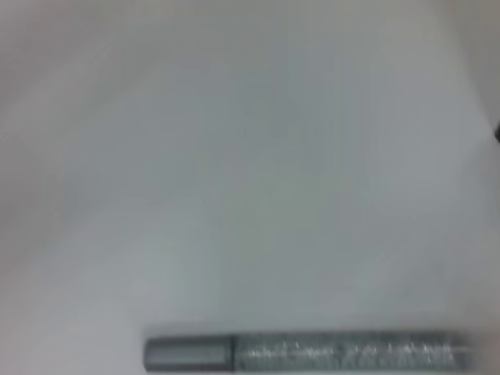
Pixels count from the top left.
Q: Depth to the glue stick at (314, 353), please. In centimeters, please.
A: I'd estimate 26.1 centimeters.
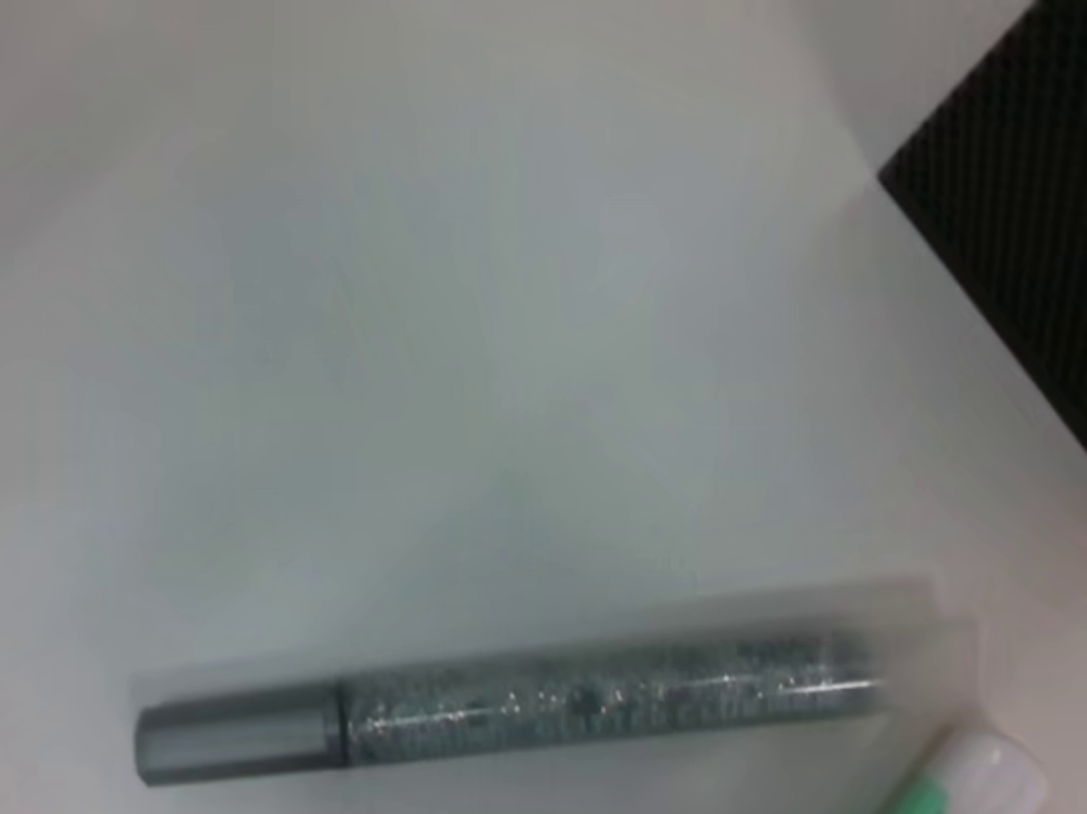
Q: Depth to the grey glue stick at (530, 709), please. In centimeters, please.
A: I'd estimate 18.7 centimeters.
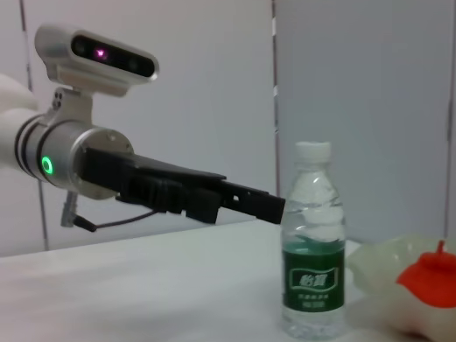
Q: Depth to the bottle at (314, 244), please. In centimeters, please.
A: I'd estimate 46.7 centimeters.
